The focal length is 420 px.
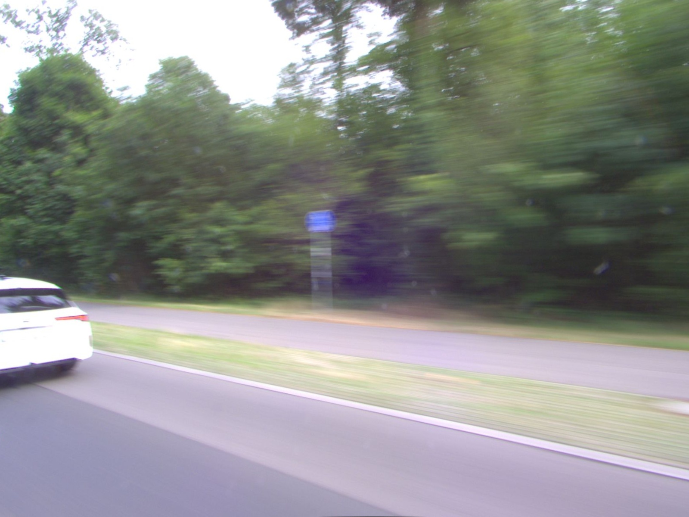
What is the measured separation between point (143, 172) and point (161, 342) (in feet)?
40.3

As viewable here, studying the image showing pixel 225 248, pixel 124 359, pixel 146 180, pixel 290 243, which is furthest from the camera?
pixel 146 180

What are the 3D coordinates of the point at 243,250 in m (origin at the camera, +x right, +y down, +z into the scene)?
(-3.81, -0.29, 16.36)

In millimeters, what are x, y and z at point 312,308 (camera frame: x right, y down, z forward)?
(-1102, 1695, 14990)

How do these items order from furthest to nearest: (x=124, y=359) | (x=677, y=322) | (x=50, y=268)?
(x=50, y=268) > (x=677, y=322) > (x=124, y=359)

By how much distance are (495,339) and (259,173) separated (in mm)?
13742

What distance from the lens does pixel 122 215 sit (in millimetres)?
19675

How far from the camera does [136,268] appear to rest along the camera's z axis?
22.1m

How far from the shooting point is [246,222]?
54.0 ft

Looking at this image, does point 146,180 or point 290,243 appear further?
point 146,180

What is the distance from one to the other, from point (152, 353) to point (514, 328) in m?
7.77

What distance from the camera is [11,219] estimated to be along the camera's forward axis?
24.2m

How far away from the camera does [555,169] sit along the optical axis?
35.1 feet

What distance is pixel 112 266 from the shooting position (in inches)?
853

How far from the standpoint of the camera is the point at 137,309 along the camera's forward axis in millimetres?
16281

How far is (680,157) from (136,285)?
72.3 ft

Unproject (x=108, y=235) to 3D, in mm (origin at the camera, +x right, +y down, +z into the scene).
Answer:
(-11117, -1009, 20780)

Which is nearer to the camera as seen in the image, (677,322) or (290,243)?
(677,322)

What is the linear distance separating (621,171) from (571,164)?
118 centimetres

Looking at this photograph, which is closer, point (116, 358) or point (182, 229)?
point (116, 358)

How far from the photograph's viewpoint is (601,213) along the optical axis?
30.0 feet

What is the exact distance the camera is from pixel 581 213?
955cm

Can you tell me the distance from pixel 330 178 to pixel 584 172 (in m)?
10.6
